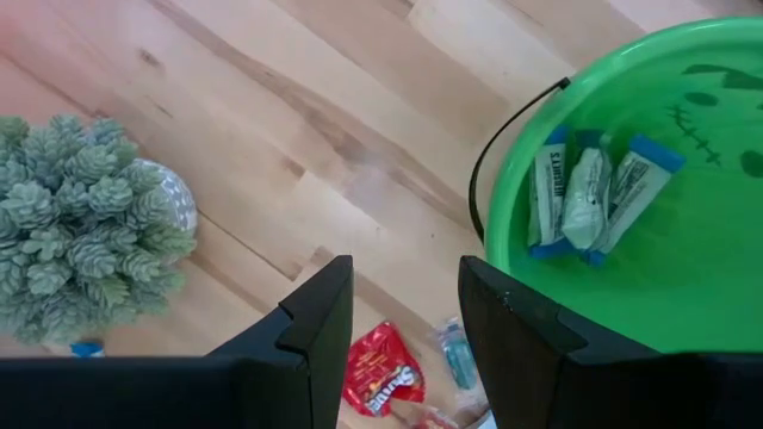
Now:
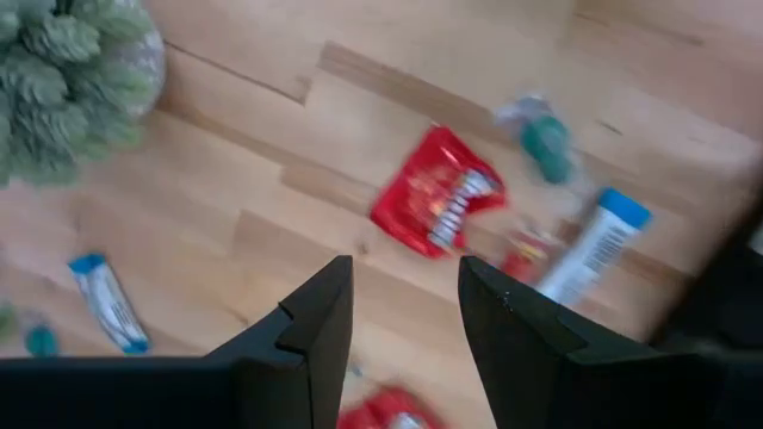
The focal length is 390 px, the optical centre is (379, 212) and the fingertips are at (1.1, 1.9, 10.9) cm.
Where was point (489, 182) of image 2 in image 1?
[414, 375]
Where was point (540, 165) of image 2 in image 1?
[453, 371]
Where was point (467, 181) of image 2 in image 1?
[399, 372]
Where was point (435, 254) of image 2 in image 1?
[367, 413]
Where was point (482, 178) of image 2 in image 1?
[410, 370]
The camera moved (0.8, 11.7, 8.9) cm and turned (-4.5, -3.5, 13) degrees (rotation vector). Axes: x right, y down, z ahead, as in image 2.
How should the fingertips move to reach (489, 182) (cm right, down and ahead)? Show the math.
Match in image 1: (414, 375)
Lens distortion: small
With the camera's turn undone = (414, 375) rotated by (4.5, 3.5, -13) degrees = (469, 327)
Parallax in y = 327 - 182 = 145 px
Pixels from centre = 327 - 212 = 115 px
Depth = (focal length · move down - pixels from centre · move ahead) / parallax = (390 · 11.7 - 115 · 8.9) / 145 = (4563 - 1023.5) / 145 = 3539.5 / 145 = 24.4 cm
Right of the camera = (x - centre x) · depth / focal length = (489 - 379) · 24.4 / 390 = 6.9 cm
Down from the camera = (y - centre y) · depth / focal length = (182 - 212) · 24.4 / 390 = -1.9 cm
Offset = (right, down, depth) - fingertips = (6.9, -1.9, 24.4) - (1.1, 1.9, 10.9) = (5.8, -3.8, 13.5) cm
Between the fingers? no
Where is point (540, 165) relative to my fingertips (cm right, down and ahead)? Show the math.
Match in image 1: (453, 371)
Lens distortion: small
With the camera's turn undone = (453, 371) rotated by (4.5, 3.5, -13) degrees = (506, 316)
Parallax in y = 316 - 165 = 151 px
Pixels from centre = 316 - 212 = 104 px
Depth = (focal length · move down - pixels from centre · move ahead) / parallax = (390 · 11.7 - 104 · 8.9) / 151 = (4563 - 925.6) / 151 = 3637.4 / 151 = 24.1 cm
Right of the camera = (x - centre x) · depth / focal length = (540 - 379) · 24.1 / 390 = 9.9 cm
Down from the camera = (y - centre y) · depth / focal length = (165 - 212) · 24.1 / 390 = -2.9 cm
Offset = (right, down, depth) - fingertips = (9.9, -2.9, 24.1) - (1.1, 1.9, 10.9) = (8.8, -4.8, 13.2) cm
Between the fingers? no
